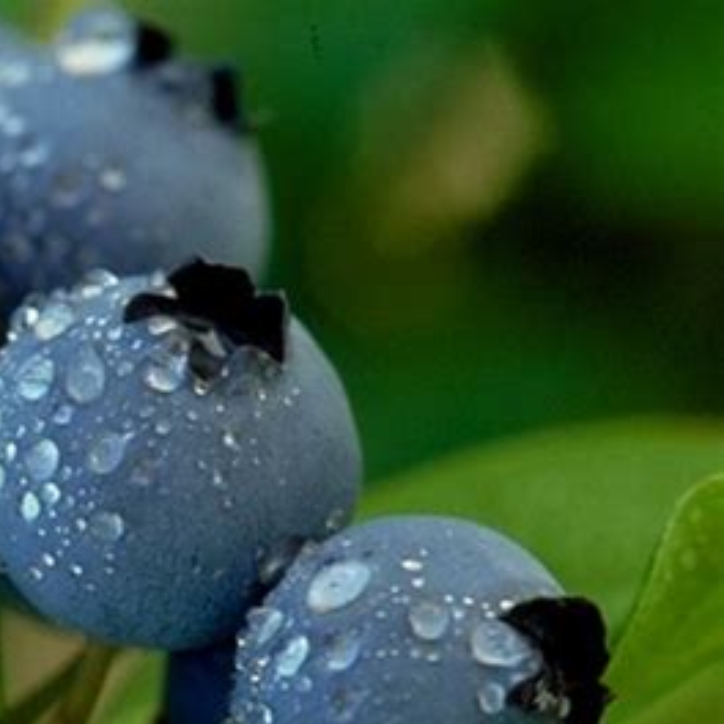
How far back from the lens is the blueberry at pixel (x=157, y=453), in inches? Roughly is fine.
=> 5 inches
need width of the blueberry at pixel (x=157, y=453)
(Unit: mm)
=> 12 millimeters
